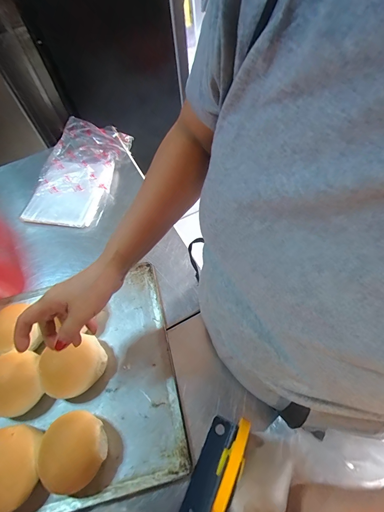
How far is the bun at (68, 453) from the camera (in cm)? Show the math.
Endpoints: (71, 411), (71, 495)
Actual size ≈ 11.0 cm
Size in the image = 495 - 411 = 84 px
Focal length ≈ 270 px
Distance = focal length · actual size / size in the image = 270 · 11.0 / 84 = 35.4 cm
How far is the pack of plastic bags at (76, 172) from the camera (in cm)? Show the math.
Endpoints: (106, 126), (60, 226)
Actual size ≈ 26.2 cm
Size in the image = √((106 - 60)² + (226 - 126)²) = 110 px
Distance = focal length · actual size / size in the image = 270 · 26.2 / 110 = 64.3 cm
